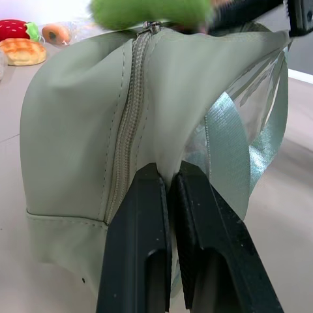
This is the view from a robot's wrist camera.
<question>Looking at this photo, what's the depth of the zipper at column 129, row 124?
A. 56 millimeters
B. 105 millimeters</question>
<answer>B</answer>
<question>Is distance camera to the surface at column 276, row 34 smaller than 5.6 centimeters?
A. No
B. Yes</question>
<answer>A</answer>
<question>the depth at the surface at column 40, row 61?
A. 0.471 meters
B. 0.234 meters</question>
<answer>A</answer>
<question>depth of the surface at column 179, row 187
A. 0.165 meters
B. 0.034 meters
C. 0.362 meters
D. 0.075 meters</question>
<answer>D</answer>
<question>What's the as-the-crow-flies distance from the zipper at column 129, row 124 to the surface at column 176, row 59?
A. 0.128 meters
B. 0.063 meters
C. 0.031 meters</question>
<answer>C</answer>
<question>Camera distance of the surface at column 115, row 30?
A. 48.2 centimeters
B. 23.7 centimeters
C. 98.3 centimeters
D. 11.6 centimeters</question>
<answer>D</answer>
